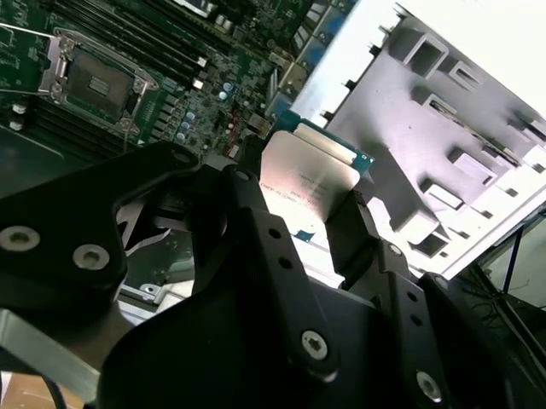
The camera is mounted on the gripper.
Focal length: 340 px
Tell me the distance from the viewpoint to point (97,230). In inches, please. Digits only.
2.8
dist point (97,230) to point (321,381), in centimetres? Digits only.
5.3
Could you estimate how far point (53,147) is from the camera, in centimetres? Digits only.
37.2
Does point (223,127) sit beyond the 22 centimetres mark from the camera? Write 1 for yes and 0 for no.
1
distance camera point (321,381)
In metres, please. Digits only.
0.059
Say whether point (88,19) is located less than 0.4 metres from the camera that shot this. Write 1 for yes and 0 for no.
1
